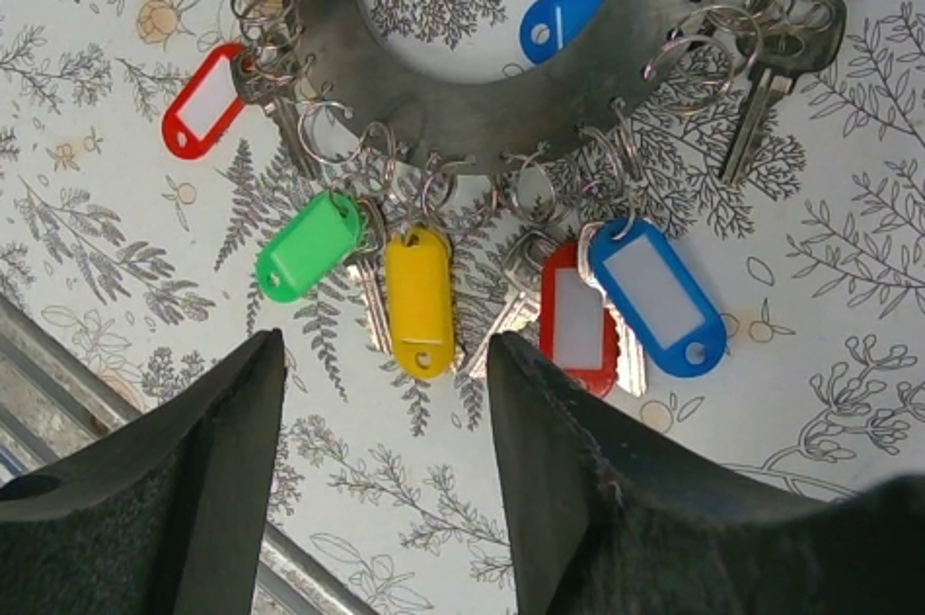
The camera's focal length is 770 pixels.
Please work out how wide the green key located at 312,246 is. Answer in a sentence.
Answer: That'd be about 0.8 inches.
How much is the width of the yellow key located at 415,259? Tell me briefly.
Answer: Roughly 0.8 inches.
What's the depth to the plain silver key located at 805,45? Answer in a sentence.
Answer: The depth is 7.7 inches.
Estimate the actual length of the yellow key located at 415,259. Answer in a sentence.
Answer: I'd say 1.9 inches.
Could you tell me how far apart the yellow key located at 415,259 and the green key located at 312,246 really are? Tell me briefly.
Answer: 1.5 inches
